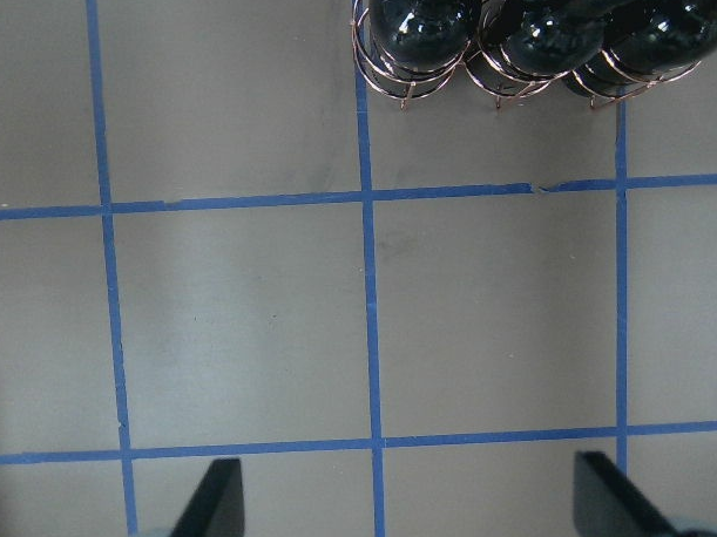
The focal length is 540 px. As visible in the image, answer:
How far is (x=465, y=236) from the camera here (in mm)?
507

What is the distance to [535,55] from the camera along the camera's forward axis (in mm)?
341

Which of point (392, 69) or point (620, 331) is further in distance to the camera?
point (620, 331)

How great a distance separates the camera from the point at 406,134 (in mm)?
498

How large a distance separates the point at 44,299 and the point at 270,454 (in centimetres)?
26.2

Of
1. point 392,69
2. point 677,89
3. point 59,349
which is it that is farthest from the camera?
point 59,349

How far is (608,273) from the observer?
19.99 inches

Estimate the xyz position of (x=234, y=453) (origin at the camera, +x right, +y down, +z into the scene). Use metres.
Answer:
(-0.121, 0.180, 0.532)

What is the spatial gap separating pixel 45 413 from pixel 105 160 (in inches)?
9.93

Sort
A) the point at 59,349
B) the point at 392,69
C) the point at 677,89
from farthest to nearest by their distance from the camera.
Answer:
the point at 59,349
the point at 677,89
the point at 392,69

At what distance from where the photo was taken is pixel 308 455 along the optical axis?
531 millimetres

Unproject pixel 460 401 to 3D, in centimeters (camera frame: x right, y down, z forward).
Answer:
(9.8, 12.8, 52.3)

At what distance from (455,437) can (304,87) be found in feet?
1.188

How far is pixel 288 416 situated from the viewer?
0.527 meters

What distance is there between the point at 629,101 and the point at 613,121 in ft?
0.076

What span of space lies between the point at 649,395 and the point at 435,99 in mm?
350

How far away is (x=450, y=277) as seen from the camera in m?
0.511

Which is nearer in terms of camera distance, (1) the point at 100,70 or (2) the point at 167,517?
(1) the point at 100,70

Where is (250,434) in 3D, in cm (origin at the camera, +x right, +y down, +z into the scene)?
(-10.5, 16.1, 53.0)

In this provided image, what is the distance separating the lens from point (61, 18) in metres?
0.493

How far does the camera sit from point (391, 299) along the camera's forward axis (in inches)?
20.23

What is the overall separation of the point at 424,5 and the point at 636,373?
0.400 m
